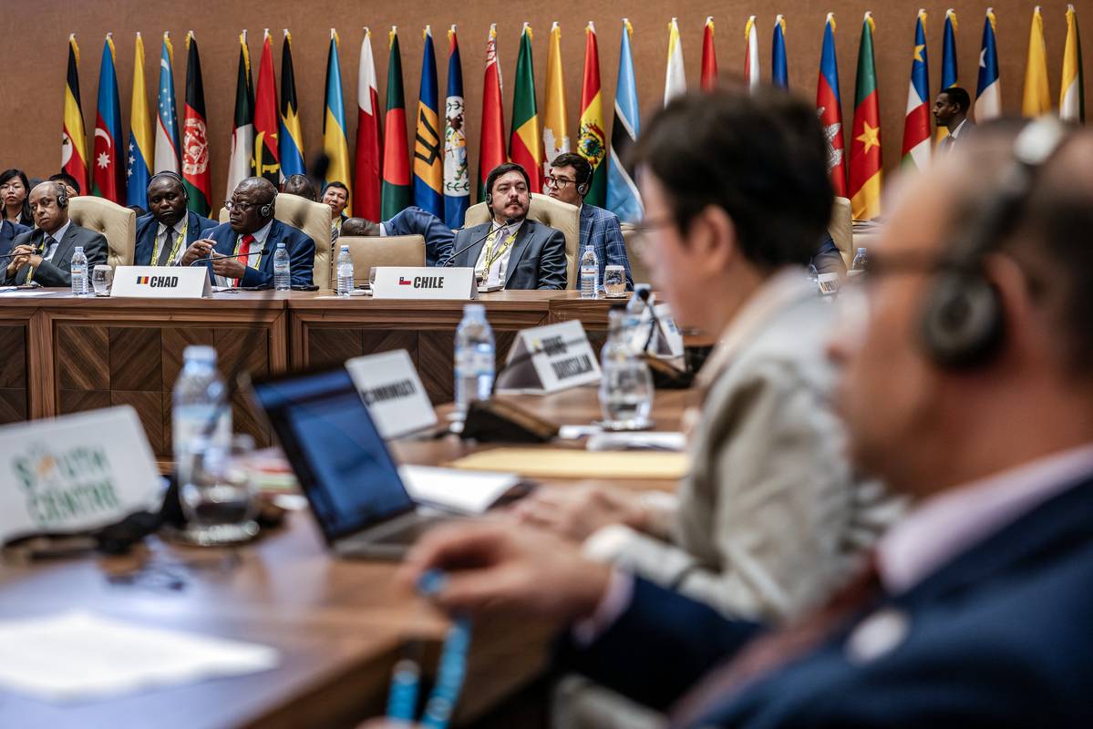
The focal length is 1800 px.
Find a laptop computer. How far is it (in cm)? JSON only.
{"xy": [341, 464], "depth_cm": 223.7}
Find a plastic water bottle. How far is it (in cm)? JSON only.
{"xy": [623, 378], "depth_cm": 299.8}
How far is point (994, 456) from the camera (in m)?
1.494
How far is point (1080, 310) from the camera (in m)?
1.462
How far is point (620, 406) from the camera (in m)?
3.005
